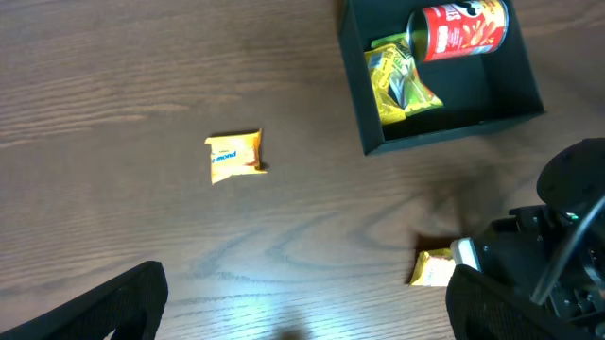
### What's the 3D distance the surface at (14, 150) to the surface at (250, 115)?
12.7 inches

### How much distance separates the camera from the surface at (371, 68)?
15.7 inches

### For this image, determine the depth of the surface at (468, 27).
14.6 inches

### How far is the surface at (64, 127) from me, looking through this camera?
16.4 inches

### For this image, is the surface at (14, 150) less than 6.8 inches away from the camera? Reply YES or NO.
NO

